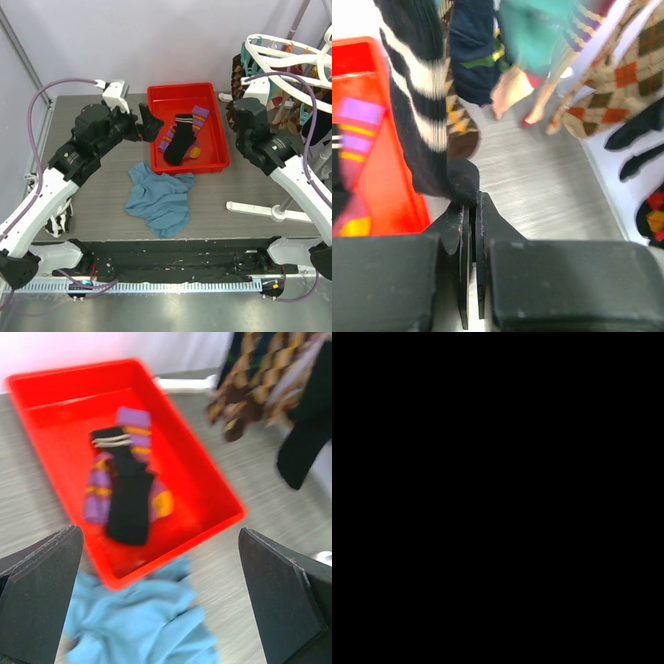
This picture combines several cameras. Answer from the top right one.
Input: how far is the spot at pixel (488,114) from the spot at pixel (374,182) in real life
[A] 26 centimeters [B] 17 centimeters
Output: A
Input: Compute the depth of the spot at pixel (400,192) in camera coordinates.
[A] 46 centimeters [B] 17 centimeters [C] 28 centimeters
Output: A
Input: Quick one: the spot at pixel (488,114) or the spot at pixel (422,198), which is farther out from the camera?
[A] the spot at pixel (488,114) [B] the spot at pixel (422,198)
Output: A
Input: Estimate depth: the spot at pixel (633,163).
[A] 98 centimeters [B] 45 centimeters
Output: B
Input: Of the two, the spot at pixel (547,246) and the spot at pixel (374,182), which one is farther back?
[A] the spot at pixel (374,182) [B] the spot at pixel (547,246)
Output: A
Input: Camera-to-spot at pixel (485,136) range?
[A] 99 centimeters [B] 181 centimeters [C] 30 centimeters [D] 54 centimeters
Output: D
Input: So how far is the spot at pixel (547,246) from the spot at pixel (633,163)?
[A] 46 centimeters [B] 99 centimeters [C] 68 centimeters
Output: A
